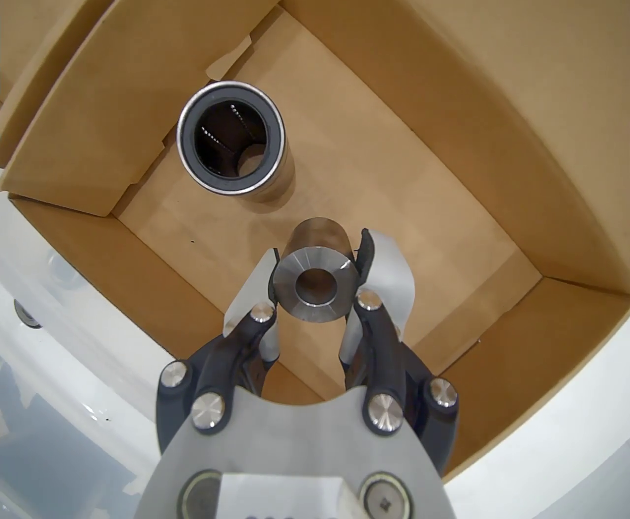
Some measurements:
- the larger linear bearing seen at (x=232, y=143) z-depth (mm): 144
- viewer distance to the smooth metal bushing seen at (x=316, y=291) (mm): 105
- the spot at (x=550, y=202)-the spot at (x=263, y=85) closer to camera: spot at (x=550, y=202)
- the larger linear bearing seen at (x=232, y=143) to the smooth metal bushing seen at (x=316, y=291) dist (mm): 105
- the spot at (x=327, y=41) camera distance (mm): 152
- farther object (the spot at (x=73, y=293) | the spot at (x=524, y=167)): spot at (x=73, y=293)
